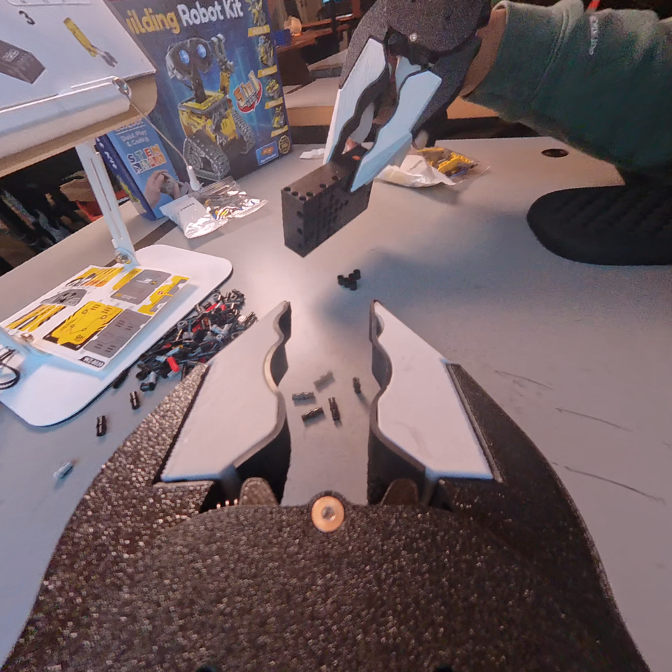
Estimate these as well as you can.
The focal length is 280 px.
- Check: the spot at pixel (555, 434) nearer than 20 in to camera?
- yes
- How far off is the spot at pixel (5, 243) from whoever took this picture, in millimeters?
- The camera is 2030 mm from the spot at pixel (5, 243).
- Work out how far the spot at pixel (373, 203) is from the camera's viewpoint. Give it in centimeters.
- Its depth is about 39.9 cm.
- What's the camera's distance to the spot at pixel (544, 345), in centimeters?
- The camera is 21.3 cm from the spot at pixel (544, 345).
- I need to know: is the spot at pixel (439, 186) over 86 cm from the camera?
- no
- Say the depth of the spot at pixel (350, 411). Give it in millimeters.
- Its depth is about 198 mm.
